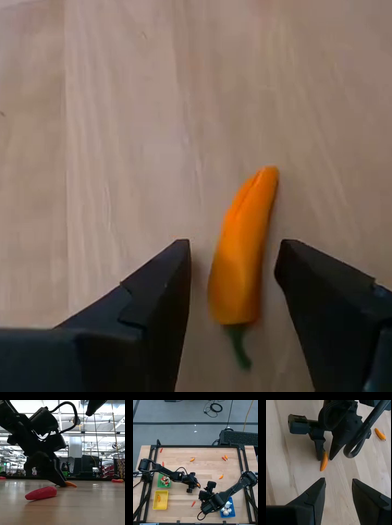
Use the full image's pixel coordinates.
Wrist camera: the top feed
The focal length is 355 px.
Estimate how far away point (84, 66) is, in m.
0.13
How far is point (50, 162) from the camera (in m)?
0.12
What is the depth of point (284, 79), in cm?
12.3
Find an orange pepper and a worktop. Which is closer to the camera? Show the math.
Orange pepper: pixel (244, 253), depth ~ 9.7 cm
Worktop: pixel (73, 163), depth ~ 11.8 cm
Depths: 9.7 < 11.8
Closer: orange pepper
